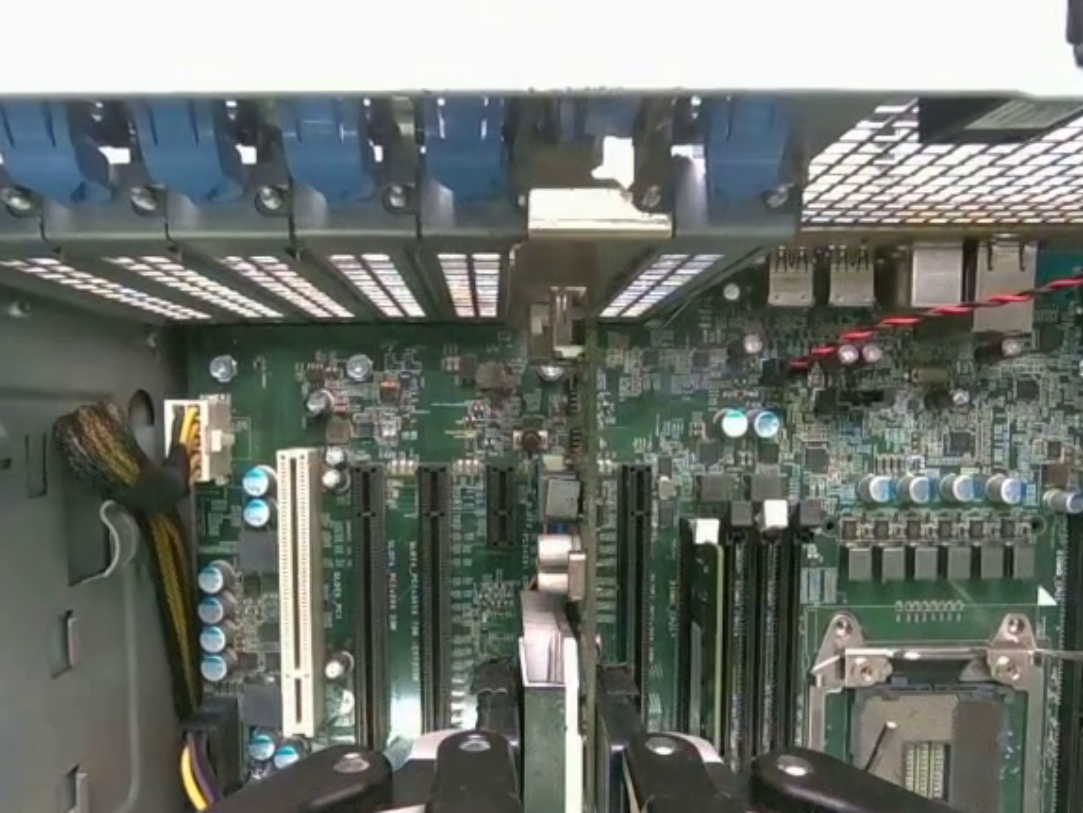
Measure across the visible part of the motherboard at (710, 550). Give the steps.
True span ≈ 27.4 cm
Edges: (197, 526), (1066, 568)
Span in the image = √((1066 - 197)² + (568 - 526)²) = 870 px
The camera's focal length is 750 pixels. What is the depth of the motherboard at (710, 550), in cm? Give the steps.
Depth = focal length × true span / span in the image = 750 × 27.4 / 870 = 23.6 cm
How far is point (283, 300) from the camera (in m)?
0.184
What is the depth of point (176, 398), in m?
0.225
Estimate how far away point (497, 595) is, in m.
0.231
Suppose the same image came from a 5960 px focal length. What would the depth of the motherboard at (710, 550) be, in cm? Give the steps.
Depth = focal length × true span / span in the image = 5960 × 27.4 / 870 = 187.7 cm
